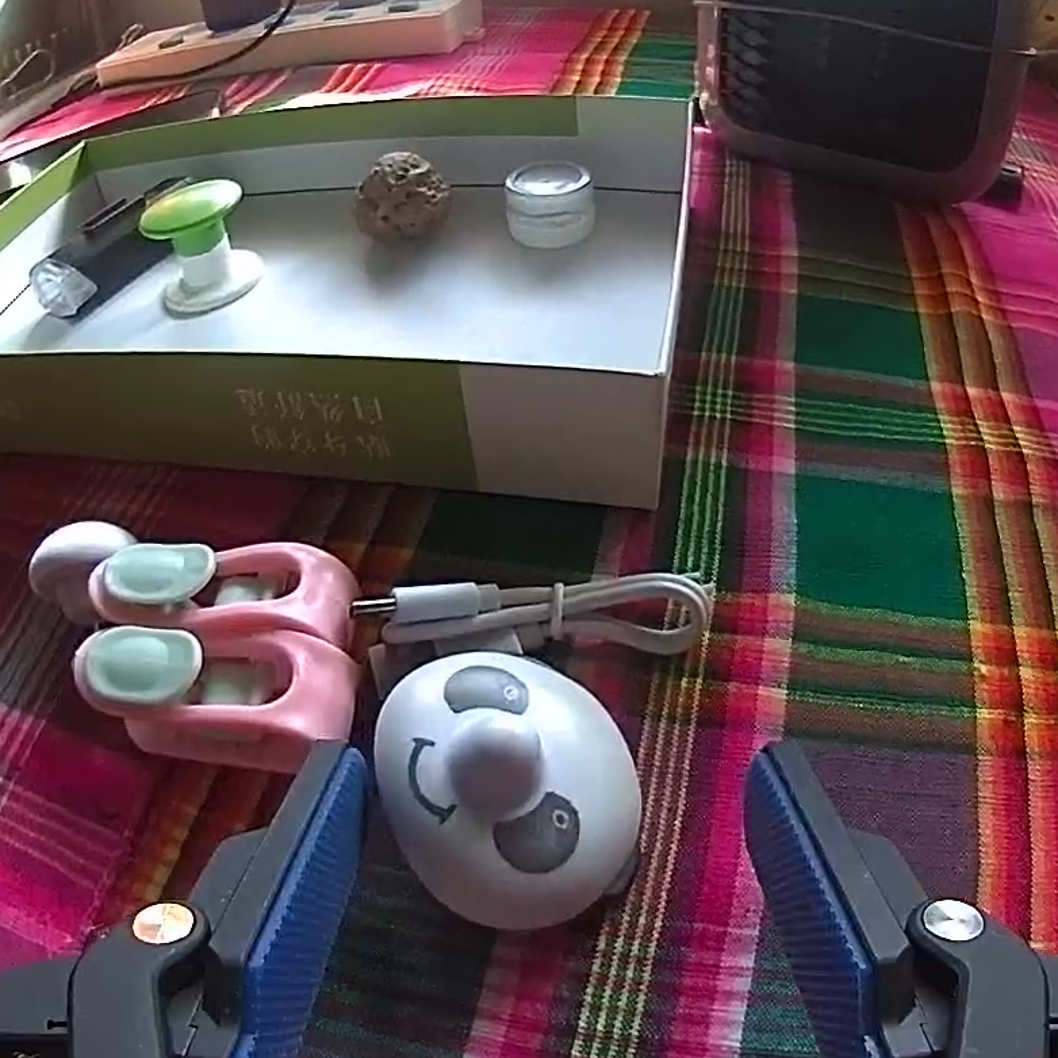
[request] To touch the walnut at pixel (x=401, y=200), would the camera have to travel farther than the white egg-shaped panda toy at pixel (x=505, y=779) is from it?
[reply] Yes
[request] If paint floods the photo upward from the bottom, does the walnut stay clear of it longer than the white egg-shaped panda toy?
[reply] Yes
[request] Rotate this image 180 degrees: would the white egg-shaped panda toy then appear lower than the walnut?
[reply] No
